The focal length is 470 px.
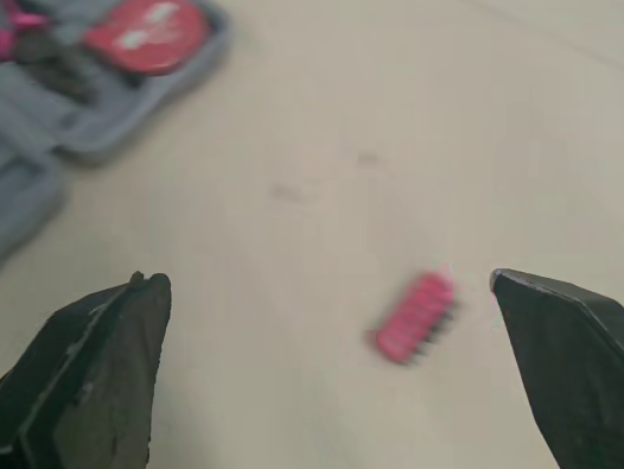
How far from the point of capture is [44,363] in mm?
58

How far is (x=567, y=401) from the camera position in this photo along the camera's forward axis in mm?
75

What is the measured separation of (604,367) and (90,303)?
78 millimetres

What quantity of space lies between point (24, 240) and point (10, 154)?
4.5 cm

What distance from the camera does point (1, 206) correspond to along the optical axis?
0.23 metres

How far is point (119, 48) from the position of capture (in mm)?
249

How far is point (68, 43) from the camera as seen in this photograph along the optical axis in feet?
0.83

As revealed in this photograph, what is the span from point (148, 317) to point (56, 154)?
0.638 ft

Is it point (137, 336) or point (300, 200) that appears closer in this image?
point (137, 336)

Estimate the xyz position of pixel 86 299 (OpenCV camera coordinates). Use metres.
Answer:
(-0.038, 0.011, 0.076)

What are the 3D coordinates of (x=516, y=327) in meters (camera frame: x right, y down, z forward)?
(0.040, 0.018, 0.093)

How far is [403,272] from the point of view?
0.23m

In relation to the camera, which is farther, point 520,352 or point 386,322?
point 386,322

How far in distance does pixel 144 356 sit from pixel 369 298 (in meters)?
0.16

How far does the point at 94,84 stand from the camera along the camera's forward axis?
0.25 meters

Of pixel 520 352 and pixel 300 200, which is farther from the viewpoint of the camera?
pixel 300 200

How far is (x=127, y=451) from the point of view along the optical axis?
69 millimetres

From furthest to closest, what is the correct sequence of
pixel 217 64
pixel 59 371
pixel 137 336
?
pixel 217 64, pixel 137 336, pixel 59 371

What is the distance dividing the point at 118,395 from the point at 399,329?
0.539 feet

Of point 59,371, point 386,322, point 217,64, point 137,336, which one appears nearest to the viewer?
point 59,371

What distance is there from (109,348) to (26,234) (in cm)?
19.5

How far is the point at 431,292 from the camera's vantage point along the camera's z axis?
0.22 meters

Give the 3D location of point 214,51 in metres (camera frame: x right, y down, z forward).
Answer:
(-0.056, -0.104, 0.264)
